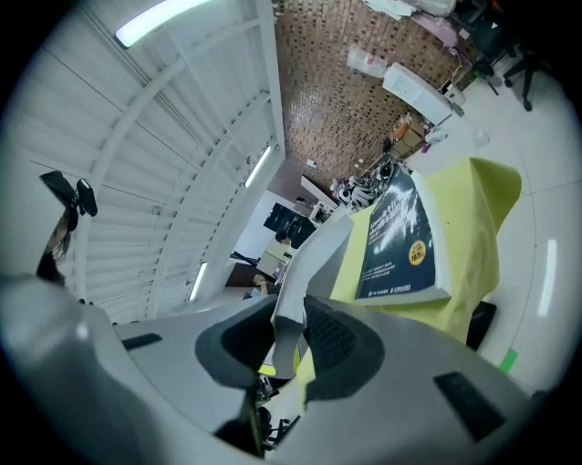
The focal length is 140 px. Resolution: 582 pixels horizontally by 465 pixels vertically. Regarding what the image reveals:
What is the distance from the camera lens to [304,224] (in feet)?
6.755

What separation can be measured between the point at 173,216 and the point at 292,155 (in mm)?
3752

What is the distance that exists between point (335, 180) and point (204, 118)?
12.430ft

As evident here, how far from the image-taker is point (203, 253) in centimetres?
364.0

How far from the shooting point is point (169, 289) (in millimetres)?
2639

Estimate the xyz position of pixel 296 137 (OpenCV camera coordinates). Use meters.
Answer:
(0.155, -2.516, 3.221)

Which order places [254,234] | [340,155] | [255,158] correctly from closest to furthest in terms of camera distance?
1. [340,155]
2. [255,158]
3. [254,234]

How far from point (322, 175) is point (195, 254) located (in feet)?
14.828

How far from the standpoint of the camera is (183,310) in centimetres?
318.9

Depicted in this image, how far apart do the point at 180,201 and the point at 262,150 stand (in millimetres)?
2791

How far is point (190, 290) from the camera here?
143.03 inches

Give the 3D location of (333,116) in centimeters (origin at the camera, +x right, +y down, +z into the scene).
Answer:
(79.7, -219.0, 208.6)

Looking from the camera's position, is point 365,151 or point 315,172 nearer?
point 365,151

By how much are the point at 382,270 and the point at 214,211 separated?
369.8 centimetres

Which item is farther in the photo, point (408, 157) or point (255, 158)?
point (255, 158)

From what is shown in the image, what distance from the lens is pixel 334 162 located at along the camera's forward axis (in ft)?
11.252

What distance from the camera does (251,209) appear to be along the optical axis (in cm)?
430.1

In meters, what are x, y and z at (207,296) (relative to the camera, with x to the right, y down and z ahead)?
(-3.029, 2.339, 4.325)

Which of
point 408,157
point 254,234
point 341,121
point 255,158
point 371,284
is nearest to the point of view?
point 371,284

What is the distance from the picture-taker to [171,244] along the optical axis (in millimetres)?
2078

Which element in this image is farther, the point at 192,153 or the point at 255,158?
the point at 255,158

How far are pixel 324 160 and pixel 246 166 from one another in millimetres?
2161

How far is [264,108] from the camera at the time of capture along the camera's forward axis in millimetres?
2589
